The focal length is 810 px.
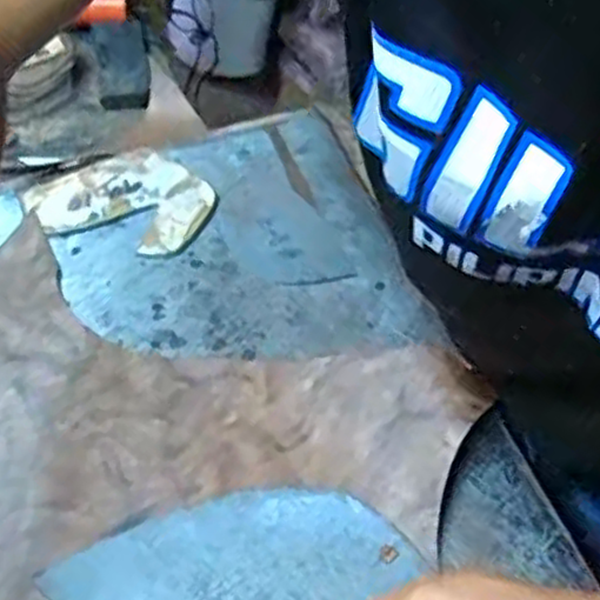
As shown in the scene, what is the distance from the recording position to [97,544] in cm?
44.9

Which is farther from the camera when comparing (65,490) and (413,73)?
(65,490)

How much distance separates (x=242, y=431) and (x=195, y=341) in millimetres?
83

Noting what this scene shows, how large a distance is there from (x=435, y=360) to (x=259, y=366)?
11.5 cm

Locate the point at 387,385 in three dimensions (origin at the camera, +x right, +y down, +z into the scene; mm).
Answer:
(54, 53, 499)

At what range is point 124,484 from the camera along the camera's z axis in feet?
1.565

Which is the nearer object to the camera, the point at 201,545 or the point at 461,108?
the point at 461,108

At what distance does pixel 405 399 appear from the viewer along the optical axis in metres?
0.491

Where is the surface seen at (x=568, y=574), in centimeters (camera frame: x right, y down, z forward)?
(14.6, 14.9, 43.9)

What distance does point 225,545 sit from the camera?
0.450 meters

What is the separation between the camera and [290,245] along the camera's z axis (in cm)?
60.9

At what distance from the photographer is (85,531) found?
457mm

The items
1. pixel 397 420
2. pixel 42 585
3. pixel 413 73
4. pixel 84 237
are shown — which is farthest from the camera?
pixel 84 237

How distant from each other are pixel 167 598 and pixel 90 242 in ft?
0.951

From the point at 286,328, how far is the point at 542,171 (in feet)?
1.011

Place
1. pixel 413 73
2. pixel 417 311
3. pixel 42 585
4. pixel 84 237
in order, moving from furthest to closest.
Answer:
pixel 84 237, pixel 417 311, pixel 42 585, pixel 413 73

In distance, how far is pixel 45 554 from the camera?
447mm

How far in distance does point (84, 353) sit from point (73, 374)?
0.018 m

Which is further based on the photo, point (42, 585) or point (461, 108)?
point (42, 585)

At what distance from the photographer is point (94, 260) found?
0.606 m

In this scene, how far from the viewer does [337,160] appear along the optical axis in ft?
2.188

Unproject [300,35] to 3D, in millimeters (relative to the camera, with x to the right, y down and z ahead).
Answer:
(2, -675, 2064)

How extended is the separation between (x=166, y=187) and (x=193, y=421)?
0.734ft
